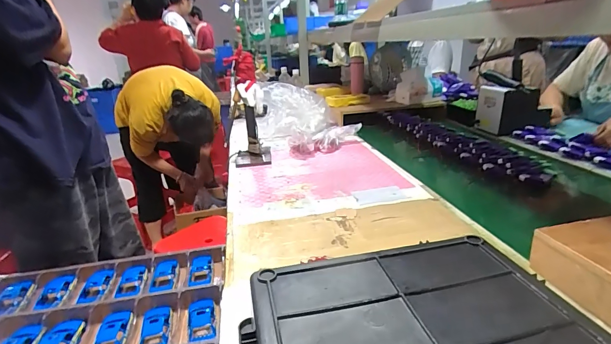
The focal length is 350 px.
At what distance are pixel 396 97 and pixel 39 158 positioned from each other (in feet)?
4.020

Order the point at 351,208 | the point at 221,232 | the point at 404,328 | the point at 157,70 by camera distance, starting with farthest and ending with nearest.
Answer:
the point at 157,70 > the point at 221,232 > the point at 351,208 > the point at 404,328

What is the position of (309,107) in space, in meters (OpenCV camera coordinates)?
(0.014, -0.224, 1.221)

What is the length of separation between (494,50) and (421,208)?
5.736ft

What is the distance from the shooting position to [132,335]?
2.108 feet

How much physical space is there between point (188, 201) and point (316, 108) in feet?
2.809

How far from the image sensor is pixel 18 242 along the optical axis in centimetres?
87.7

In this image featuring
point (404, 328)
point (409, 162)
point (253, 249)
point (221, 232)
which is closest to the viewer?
point (404, 328)

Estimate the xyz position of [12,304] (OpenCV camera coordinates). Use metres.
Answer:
(-0.646, 0.293, 0.772)

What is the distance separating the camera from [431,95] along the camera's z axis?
146.3cm

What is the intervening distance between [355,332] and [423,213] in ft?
1.336

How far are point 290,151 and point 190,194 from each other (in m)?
0.777

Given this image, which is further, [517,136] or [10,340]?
[517,136]

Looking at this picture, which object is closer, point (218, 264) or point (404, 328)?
point (404, 328)

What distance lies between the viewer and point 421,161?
1.024 meters

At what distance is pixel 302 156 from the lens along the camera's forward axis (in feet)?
3.484

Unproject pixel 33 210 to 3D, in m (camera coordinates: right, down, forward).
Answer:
(-0.655, 0.093, 0.842)

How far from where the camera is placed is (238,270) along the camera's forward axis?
0.533 m

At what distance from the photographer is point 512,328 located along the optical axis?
0.290 meters

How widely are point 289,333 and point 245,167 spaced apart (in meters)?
0.730

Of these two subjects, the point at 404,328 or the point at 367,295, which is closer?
the point at 404,328

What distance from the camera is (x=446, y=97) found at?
152.7 cm

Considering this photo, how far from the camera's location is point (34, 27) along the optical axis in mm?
752
